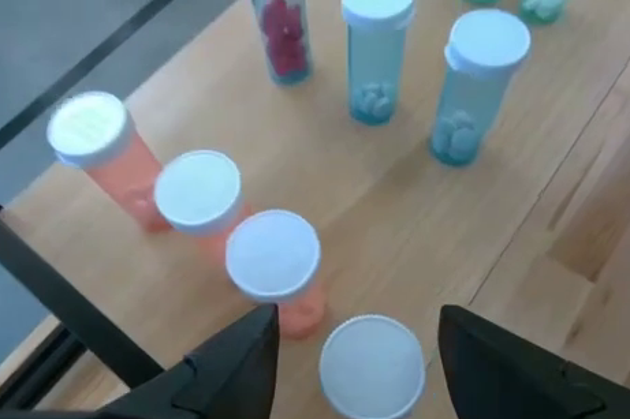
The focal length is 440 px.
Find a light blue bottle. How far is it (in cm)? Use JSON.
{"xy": [489, 38], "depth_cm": 14.4}
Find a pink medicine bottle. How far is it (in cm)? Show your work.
Position in the image: (274, 246)
Edges: (253, 300), (318, 241)
Size in pixels = sqrt((318 - 253)**2 + (300 - 241)**2) = 88 px
Real size ~ 2.3 cm
Depth = focal length * real size / size in pixels = 440 * 2.3 / 88 = 11.5 cm
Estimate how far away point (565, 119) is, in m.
0.20
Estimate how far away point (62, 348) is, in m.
0.31
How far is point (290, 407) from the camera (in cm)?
16.3
